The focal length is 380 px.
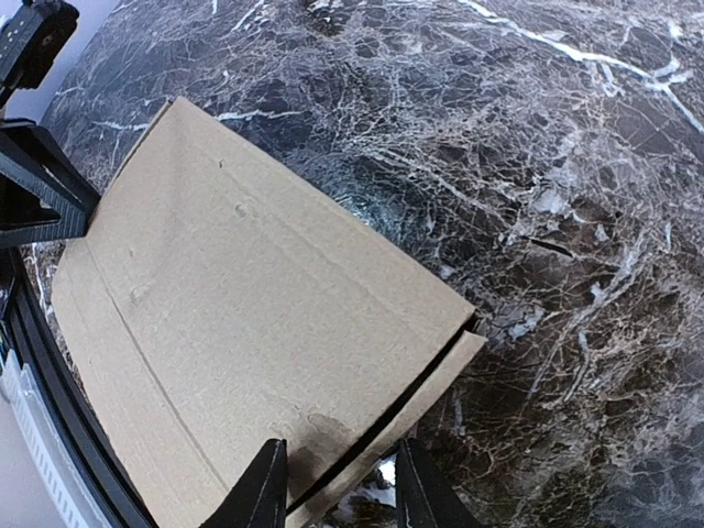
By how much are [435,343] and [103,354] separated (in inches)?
5.52

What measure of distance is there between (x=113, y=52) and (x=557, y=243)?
1.667ft

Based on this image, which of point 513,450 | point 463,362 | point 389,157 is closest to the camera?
point 463,362

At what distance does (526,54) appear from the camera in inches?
5.92

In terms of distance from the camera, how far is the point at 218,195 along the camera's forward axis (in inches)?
5.26

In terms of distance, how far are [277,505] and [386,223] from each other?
117 mm

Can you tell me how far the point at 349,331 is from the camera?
100mm

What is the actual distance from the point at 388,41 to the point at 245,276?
0.156m

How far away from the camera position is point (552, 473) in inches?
4.30

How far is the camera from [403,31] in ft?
0.601

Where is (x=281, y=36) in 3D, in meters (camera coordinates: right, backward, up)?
(-0.041, -0.223, 0.156)

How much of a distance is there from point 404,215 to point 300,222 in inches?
2.29

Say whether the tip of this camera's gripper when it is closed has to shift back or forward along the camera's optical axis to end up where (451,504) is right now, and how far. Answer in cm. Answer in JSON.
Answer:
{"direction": "back", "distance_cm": 3.2}

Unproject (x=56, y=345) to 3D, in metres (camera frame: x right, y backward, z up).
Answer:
(-0.244, -0.254, -0.069)

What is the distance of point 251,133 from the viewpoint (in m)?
0.208

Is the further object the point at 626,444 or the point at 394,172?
the point at 394,172

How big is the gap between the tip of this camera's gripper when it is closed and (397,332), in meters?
0.037

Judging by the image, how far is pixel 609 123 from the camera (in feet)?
0.419

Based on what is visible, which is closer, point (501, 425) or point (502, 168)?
point (501, 425)

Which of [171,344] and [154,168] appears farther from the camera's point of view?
[154,168]

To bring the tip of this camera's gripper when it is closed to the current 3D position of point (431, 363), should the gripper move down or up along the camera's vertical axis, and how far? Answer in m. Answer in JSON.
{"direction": "up", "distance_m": 0.027}

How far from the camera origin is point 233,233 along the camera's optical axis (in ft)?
0.412

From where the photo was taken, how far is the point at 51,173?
0.546 feet

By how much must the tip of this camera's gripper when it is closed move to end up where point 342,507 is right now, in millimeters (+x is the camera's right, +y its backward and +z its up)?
(0, -44, -51)

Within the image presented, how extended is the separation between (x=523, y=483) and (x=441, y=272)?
0.089 metres

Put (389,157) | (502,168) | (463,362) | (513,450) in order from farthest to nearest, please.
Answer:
(389,157), (502,168), (513,450), (463,362)

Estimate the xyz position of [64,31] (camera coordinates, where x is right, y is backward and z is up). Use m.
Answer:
(-0.154, -0.141, 0.130)
